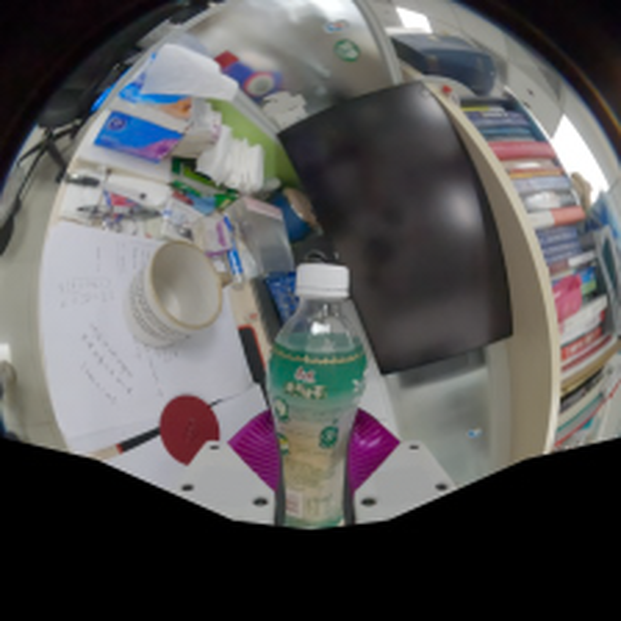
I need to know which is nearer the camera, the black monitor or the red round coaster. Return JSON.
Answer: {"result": "red round coaster"}
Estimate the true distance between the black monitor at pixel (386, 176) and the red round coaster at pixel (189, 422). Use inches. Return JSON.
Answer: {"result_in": 18.7}
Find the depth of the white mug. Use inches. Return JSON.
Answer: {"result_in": 10.5}
